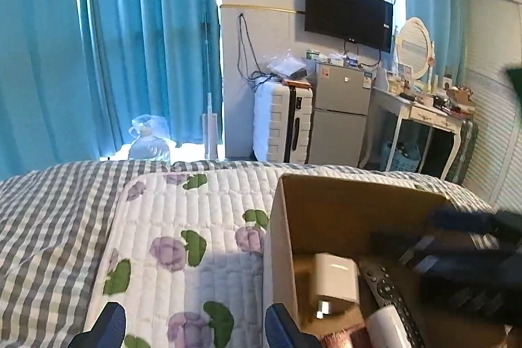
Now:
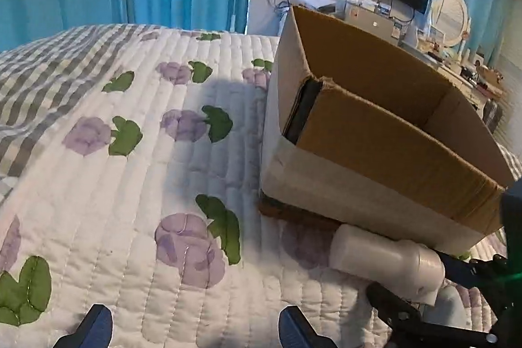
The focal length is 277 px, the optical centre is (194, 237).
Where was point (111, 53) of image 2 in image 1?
[100, 223]
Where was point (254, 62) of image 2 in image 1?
[245, 216]
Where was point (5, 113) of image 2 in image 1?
[15, 327]
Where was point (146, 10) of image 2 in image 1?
[124, 96]
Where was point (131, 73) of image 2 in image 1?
[127, 265]
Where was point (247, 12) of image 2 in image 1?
[222, 88]
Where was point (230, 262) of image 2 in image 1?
out of view
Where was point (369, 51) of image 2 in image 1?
[363, 204]
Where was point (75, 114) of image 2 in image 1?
hidden
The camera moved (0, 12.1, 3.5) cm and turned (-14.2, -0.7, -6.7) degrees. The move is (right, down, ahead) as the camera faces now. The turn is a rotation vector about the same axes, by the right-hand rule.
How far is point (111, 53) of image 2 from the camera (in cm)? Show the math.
Match in image 1: (100, 223)
Lens distortion: too large to triangulate
Depth by eye: about 27.3 cm
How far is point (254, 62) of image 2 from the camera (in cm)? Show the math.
Match in image 1: (245, 216)
Lens distortion: too large to triangulate
Depth by eye: about 29.9 cm
